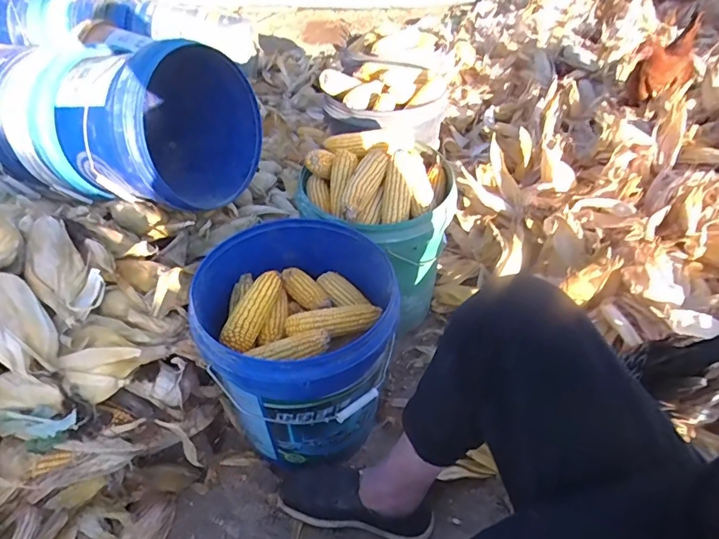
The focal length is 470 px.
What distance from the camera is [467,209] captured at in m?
1.18

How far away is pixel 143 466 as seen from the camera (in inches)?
31.78

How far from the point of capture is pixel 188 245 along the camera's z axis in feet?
3.35

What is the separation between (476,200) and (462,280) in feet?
0.72

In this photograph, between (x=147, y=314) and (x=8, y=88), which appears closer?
(x=147, y=314)

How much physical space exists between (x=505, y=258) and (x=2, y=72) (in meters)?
1.21

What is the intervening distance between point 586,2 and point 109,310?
2682 millimetres

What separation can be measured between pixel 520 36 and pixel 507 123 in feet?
2.63

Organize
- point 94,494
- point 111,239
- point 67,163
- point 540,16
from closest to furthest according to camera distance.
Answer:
point 94,494 → point 111,239 → point 67,163 → point 540,16

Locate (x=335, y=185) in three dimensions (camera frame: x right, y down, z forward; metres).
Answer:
(-0.046, -0.165, 0.927)

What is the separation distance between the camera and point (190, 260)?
1.02 metres

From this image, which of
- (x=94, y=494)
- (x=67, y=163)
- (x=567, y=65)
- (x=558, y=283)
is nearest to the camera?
(x=94, y=494)

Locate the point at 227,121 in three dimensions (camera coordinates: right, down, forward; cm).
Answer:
(-30.2, -34.0, 109.0)

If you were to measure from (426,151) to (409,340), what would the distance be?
1.336 ft

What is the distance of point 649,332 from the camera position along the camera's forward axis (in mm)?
1000

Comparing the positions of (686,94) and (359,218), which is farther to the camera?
(686,94)

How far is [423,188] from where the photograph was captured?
0.91 meters

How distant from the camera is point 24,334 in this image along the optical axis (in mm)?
612

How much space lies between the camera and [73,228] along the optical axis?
0.80m

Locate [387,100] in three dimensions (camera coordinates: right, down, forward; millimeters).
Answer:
(69, -418, 1163)

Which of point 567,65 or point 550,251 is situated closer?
point 550,251

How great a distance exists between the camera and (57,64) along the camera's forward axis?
96.9 centimetres

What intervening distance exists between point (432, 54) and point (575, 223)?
0.81 meters
